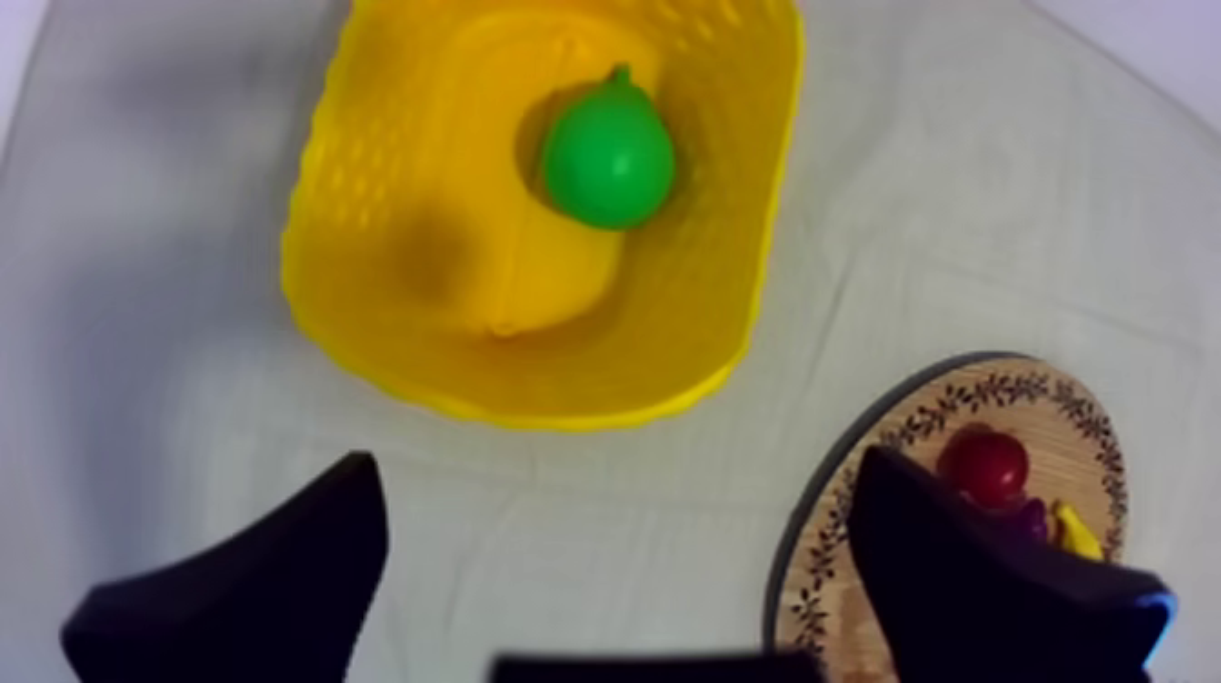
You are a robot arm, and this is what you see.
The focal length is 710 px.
**Would the pear at pixel column 609, row 158 go between two walls 42 millimetres apart?
a) Yes
b) No**
b

**Estimate the distance from the camera to the yellow basket at pixel column 364, row 238.
a) 183 millimetres
b) 318 millimetres**
b

**I want to know how far the pear at pixel column 609, row 158 is from the camera.
a) 87 millimetres
b) 619 millimetres
c) 322 millimetres
d) 167 millimetres**
c

